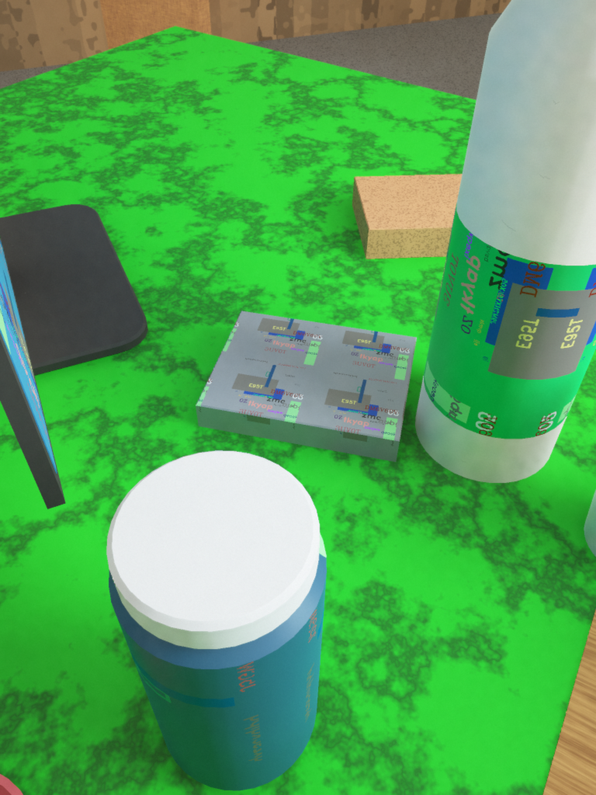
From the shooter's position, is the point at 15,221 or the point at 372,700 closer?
the point at 372,700

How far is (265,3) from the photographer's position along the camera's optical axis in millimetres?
2771

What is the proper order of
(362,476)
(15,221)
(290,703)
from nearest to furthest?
1. (290,703)
2. (362,476)
3. (15,221)

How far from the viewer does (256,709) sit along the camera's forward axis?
221mm

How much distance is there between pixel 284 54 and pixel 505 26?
0.77 metres

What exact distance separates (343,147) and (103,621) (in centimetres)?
57.5

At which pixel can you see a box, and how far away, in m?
(310, 385), 0.431 m

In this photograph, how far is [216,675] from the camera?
7.72 inches

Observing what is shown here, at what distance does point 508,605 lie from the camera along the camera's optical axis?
345 millimetres

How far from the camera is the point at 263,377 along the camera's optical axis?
0.44 metres

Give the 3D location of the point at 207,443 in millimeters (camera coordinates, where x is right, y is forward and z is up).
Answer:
(-58, 423, -29)

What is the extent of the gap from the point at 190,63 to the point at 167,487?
0.86m

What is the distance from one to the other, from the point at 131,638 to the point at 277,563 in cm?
5.0

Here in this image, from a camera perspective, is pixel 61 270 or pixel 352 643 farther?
pixel 61 270

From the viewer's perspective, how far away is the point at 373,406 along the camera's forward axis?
0.42m

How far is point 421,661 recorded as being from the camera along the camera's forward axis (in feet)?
1.06

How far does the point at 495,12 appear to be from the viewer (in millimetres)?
3179

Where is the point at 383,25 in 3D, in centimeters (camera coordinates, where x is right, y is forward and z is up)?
(39.0, 301.8, 169.3)
